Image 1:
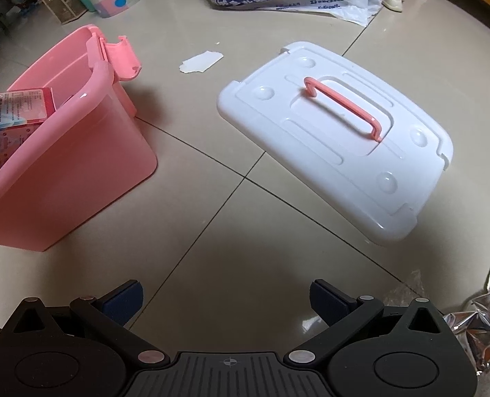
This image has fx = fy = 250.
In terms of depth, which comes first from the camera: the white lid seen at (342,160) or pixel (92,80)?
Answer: pixel (92,80)
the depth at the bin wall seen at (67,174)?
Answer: around 0.205 m
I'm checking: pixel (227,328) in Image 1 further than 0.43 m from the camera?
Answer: no
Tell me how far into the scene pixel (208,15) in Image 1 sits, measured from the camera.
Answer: around 0.442 m
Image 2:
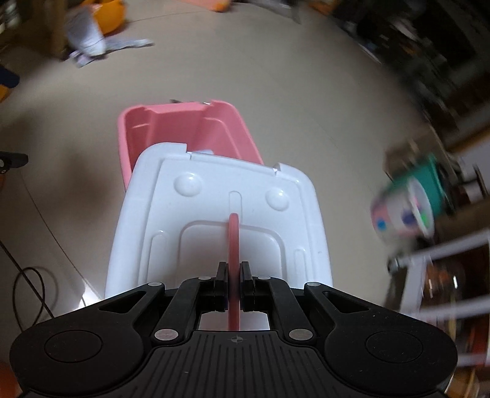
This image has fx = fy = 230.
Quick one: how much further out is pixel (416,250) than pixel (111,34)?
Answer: around 0.391 m
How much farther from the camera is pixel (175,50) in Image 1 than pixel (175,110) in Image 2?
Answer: 0.119 m
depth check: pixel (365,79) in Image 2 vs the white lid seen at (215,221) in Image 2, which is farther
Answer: pixel (365,79) in Image 2
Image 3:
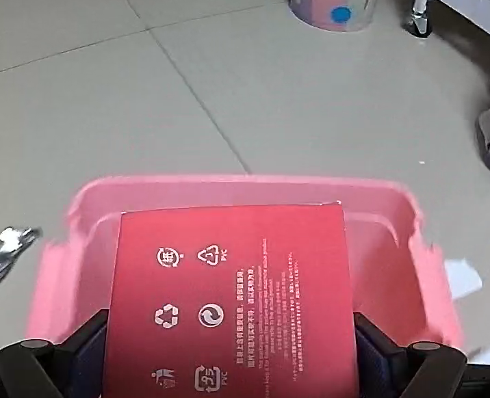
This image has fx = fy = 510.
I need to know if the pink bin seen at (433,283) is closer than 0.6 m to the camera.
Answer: yes
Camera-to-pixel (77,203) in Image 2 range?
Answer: around 0.320 m
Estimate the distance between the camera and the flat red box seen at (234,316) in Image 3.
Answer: around 0.123 m
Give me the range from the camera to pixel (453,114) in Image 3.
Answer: around 0.726 m
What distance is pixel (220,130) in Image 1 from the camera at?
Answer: around 0.312 m
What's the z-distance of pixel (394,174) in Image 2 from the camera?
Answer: around 0.805 m
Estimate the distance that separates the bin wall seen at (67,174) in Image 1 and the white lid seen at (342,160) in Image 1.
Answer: around 0.277 m
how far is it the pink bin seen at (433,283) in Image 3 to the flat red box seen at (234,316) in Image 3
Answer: around 0.271 m
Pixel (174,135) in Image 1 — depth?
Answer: around 0.321 m
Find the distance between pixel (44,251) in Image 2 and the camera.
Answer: around 0.273 m
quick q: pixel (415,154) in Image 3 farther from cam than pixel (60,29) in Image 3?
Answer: no
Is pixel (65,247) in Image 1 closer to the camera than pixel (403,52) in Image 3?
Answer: yes
